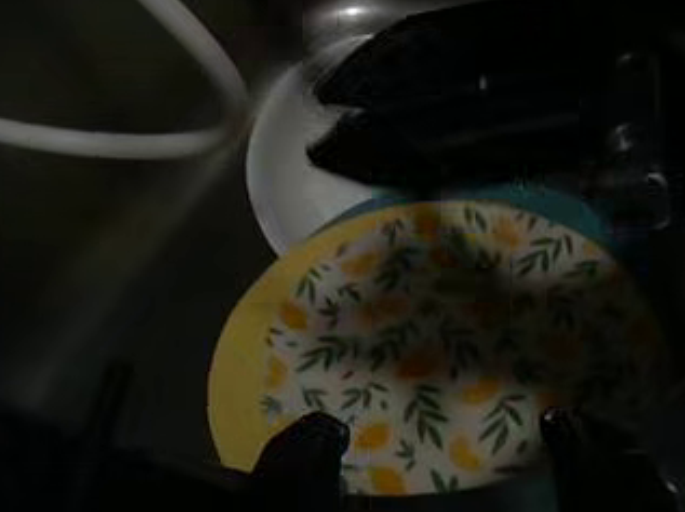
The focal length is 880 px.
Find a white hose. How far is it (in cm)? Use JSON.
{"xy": [210, 52], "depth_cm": 32.0}
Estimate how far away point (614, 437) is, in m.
0.107
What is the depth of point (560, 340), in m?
0.413
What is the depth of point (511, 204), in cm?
47.4
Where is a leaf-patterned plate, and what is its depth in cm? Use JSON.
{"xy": [431, 322], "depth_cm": 43.7}
